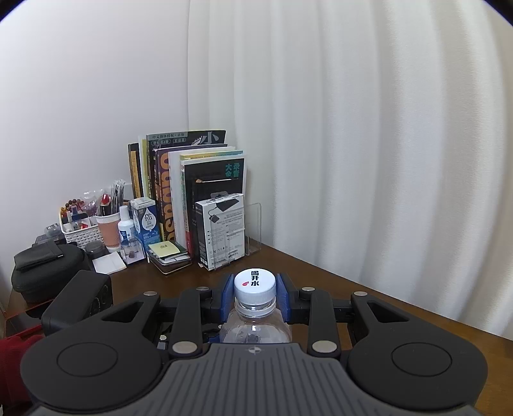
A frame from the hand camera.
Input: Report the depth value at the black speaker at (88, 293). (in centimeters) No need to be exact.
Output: 15
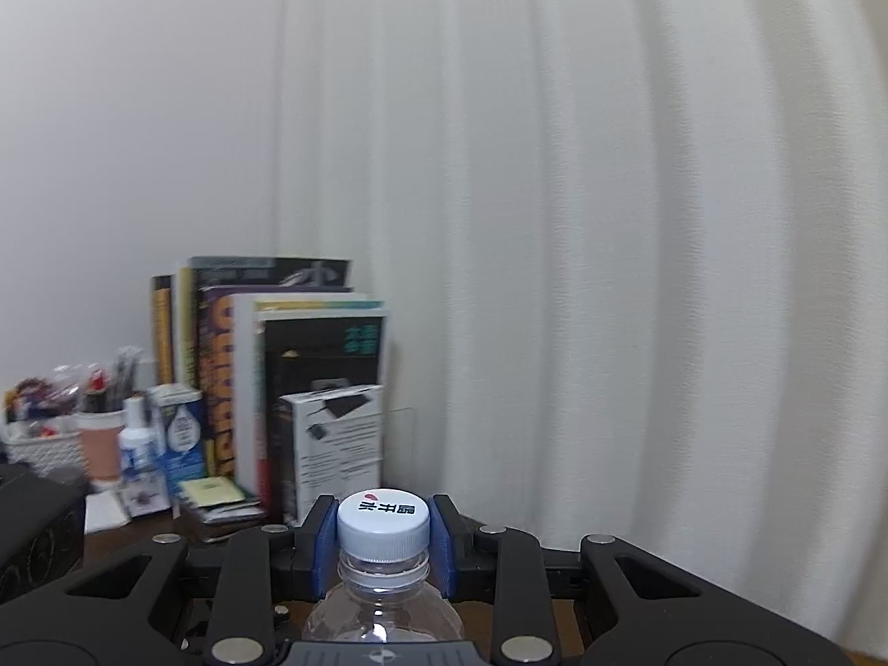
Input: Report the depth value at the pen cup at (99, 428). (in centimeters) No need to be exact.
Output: 56
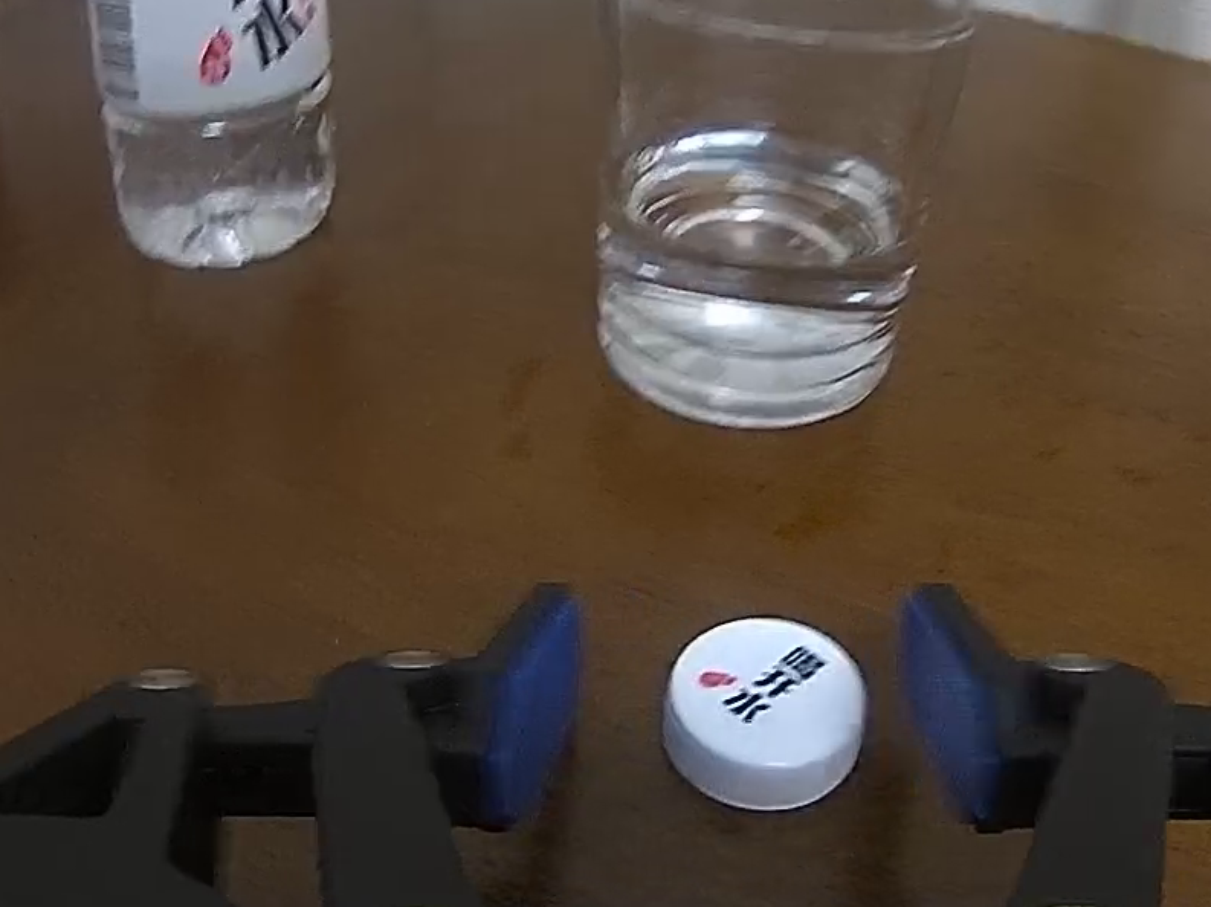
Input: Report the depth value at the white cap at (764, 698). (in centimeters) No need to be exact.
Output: 16
